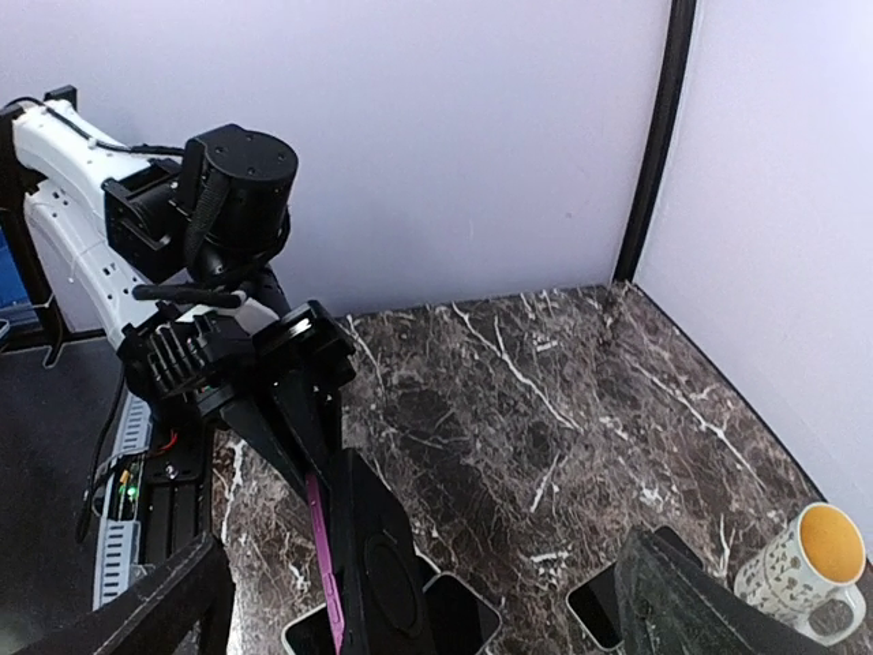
> Tell me the horizontal and vertical moves to align the end effector with the white patterned mug. Use a full sentence.
For a straight-on approach to the white patterned mug, shift the end effector 12.3 inches to the right and 8.7 inches down.
> Tell me the horizontal and vertical moves to align the end effector with the phone at column 592, row 601. Use a full sentence.
For a straight-on approach to the phone at column 592, row 601, shift the end effector 6.0 inches to the right and 11.4 inches down.
> Measured only along the gripper's pointing direction, how far away from the fingertips is the phone at column 592, row 601? Use a full sentence.
The forward offset of the phone at column 592, row 601 from the gripper's fingertips along the gripper's pointing direction is 6.1 inches.
> I need the approach-axis distance from the fingertips to the white patterned mug. Use a full sentence.
Counting only the direction the gripper points, the white patterned mug is ahead of the jaw tips by 3.9 inches.
